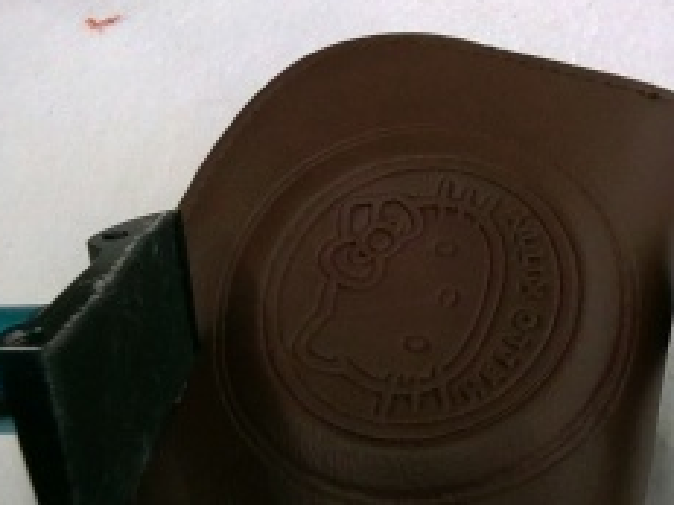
Report the point-to-point distance between the pouch at column 427, row 328 and the spot at pixel column 290, row 287. Answer in a sentence.
Answer: The actual distance between the pouch at column 427, row 328 and the spot at pixel column 290, row 287 is close to 2.3 cm.
Report the point-to-point distance between the spot at pixel column 296, row 7 and the spot at pixel column 115, row 436. Answer in a sentence.
Answer: The actual distance between the spot at pixel column 296, row 7 and the spot at pixel column 115, row 436 is close to 14.3 cm.
Report the point-to-point distance between the spot at pixel column 380, row 307 and the spot at pixel column 418, row 296. Answer in a sentence.
Answer: The actual distance between the spot at pixel column 380, row 307 and the spot at pixel column 418, row 296 is close to 0.6 cm.
